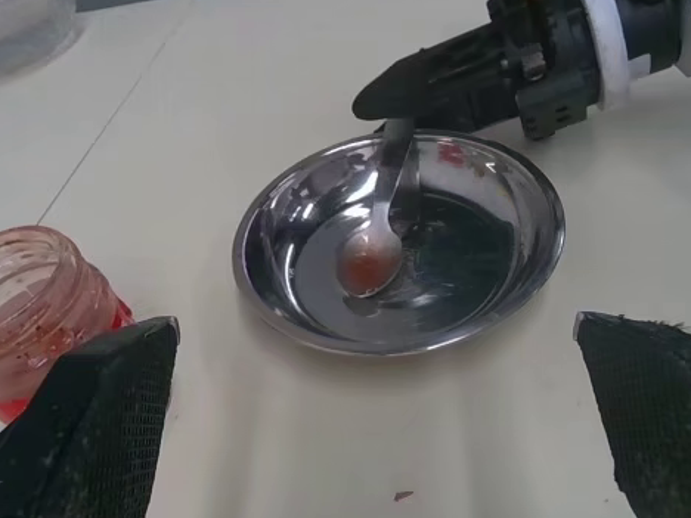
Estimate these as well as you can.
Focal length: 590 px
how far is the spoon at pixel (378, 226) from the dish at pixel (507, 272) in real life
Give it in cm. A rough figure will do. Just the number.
6
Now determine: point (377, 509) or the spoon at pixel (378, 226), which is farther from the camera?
spoon at pixel (378, 226)
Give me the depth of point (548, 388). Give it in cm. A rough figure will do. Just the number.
21
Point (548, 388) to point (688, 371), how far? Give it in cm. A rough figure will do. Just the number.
15
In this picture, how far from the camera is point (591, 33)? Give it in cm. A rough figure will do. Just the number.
24
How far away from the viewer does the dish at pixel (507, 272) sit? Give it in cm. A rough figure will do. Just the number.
24
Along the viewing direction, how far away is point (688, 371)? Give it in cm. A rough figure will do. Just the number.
7
